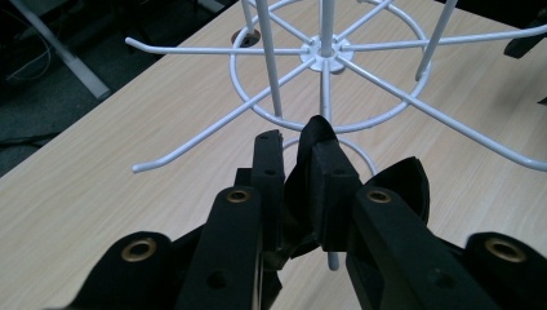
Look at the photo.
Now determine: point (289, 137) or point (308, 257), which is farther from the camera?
Point (289, 137).

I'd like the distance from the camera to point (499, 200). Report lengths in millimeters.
Around 296 millimeters.

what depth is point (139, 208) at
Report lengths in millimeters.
Around 333 millimeters.

